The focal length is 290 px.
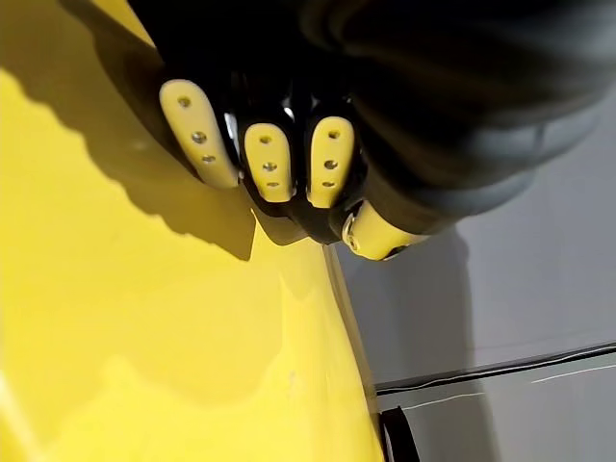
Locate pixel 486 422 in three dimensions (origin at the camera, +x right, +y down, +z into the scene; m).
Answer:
(0.382, 0.412, 0.660)

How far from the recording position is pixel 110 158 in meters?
0.07

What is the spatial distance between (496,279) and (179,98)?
2.270 feet

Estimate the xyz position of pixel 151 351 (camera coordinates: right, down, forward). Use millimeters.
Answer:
(-39, 26, 68)

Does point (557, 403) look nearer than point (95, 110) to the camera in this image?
No

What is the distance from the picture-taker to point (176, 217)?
0.09 meters

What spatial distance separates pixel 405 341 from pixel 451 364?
0.12 meters

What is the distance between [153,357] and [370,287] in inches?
22.26

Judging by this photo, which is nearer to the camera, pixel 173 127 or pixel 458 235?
pixel 173 127

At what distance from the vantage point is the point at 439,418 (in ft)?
2.14

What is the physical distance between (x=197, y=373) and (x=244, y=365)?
2.3 cm

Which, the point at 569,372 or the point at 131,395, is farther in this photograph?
the point at 569,372

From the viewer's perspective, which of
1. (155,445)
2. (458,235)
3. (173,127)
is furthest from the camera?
(458,235)

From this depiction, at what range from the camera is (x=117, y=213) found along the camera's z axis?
7.1 centimetres

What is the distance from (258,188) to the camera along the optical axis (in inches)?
4.05

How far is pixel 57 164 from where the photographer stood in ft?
0.20

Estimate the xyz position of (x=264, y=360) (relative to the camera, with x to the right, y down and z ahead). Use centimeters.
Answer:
(-2.0, 4.6, 11.1)

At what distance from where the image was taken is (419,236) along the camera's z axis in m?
0.09

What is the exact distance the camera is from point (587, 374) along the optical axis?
2.152ft

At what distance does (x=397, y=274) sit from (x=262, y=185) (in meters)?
0.55

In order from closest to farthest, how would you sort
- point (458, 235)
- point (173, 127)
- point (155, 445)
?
point (155, 445)
point (173, 127)
point (458, 235)

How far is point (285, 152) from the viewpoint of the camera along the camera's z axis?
3.53 inches

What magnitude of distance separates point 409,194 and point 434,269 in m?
0.59
